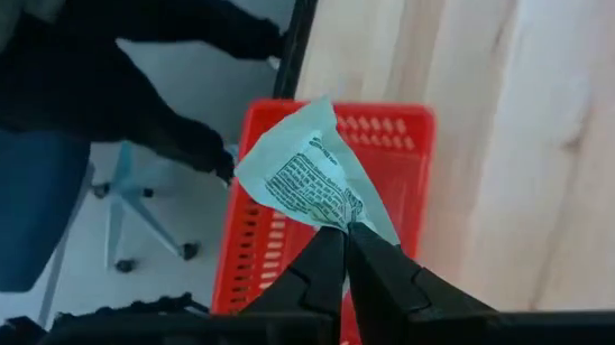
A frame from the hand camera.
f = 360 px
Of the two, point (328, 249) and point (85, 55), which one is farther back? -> Point (85, 55)
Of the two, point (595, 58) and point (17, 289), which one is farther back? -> Point (17, 289)
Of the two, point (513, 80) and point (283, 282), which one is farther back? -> Point (513, 80)
